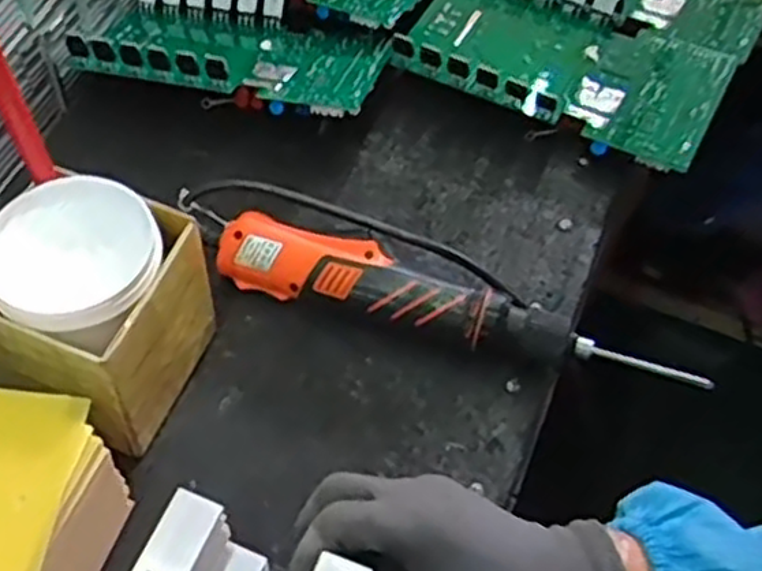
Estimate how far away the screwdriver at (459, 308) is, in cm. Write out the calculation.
Edges: (217, 255), (710, 380)
Real size across the view ≈ 32.1 cm
Size in pixels = √((710 - 217)² + (380 - 255)²) = 509 px
Focal length ≈ 880 px
Distance = focal length · real size / size in pixels = 880 · 32.1 / 509 = 55.5 cm
